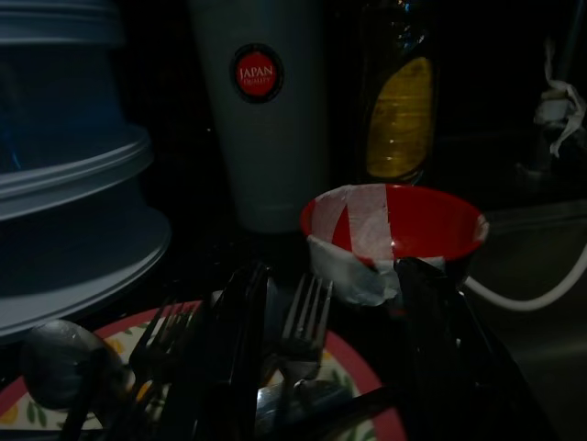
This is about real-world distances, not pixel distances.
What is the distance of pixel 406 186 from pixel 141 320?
0.763ft

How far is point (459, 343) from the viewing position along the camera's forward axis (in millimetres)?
73

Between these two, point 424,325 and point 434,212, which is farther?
point 434,212

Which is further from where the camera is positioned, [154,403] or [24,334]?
[24,334]

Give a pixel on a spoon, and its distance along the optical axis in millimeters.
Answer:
[55, 363], 212 millimeters

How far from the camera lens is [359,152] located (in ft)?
1.50

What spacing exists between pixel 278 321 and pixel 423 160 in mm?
316

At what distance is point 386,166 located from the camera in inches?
18.20

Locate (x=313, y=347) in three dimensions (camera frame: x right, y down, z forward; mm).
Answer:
(10, 74, 217)

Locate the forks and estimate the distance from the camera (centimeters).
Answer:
[303, 318], 22.9 centimeters

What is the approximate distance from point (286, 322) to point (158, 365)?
0.08 metres

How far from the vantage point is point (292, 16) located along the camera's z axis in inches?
12.28

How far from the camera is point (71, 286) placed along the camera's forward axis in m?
0.31

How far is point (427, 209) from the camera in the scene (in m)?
0.31

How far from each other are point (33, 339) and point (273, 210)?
0.743 ft

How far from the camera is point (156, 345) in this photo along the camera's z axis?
0.23 meters

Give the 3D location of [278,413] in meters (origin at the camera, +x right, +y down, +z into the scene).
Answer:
(-0.009, 0.094, 0.180)

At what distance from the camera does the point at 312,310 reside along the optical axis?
0.23 meters

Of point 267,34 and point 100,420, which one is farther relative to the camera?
point 267,34
